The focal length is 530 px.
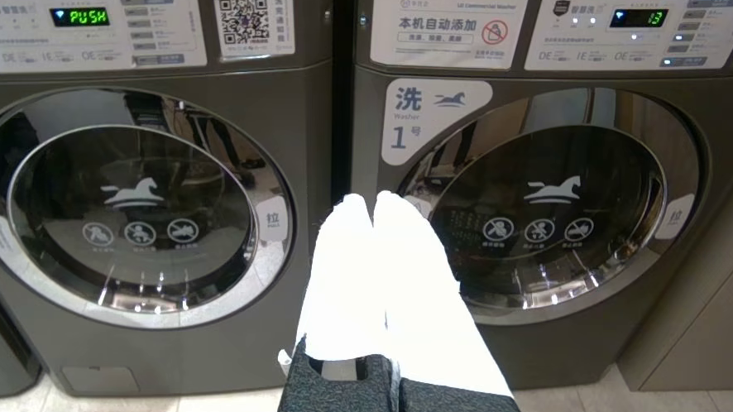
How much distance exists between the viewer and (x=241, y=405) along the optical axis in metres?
1.290

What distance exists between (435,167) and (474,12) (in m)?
0.249

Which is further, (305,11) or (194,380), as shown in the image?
(194,380)

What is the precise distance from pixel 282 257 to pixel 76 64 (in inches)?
18.87

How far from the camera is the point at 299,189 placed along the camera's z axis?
92.3 centimetres

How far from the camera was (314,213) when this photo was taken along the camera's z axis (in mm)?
959

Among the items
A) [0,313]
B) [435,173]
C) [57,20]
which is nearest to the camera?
[57,20]

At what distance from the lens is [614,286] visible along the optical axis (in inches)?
43.59

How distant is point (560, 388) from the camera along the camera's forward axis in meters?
1.384

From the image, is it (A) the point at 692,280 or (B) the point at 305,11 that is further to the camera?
(A) the point at 692,280

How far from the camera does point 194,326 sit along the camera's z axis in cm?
110.5

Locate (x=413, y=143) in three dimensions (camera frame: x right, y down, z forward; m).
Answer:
(0.070, -0.095, 0.844)

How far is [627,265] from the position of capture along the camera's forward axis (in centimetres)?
107.3

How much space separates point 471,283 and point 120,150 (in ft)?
2.228

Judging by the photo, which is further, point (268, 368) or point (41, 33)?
point (268, 368)

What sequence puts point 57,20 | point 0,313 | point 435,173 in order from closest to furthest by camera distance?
point 57,20 → point 435,173 → point 0,313

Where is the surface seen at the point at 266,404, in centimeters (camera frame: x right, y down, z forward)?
(-24.5, 48.8, 129.5)

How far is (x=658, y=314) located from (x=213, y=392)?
3.484 ft

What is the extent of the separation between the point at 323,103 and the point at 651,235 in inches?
25.69

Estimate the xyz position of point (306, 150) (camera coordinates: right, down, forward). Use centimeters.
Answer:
(-9.7, -8.9, 87.1)

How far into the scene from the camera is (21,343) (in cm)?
120.3

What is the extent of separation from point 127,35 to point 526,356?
1.052 meters

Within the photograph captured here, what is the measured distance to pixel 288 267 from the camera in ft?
3.400
